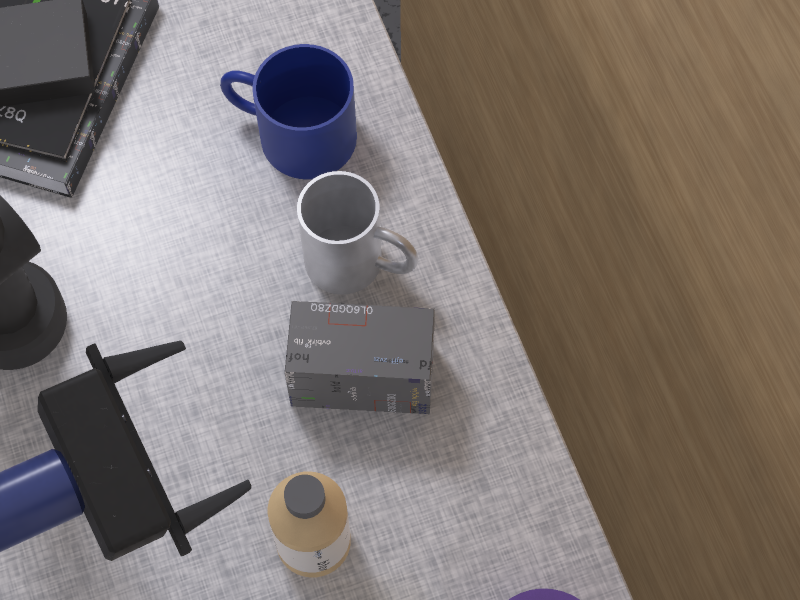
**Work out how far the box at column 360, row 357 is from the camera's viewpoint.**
4.3 feet

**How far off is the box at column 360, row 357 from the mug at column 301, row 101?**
1.0 feet

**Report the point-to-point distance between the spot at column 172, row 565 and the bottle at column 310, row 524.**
0.5 feet

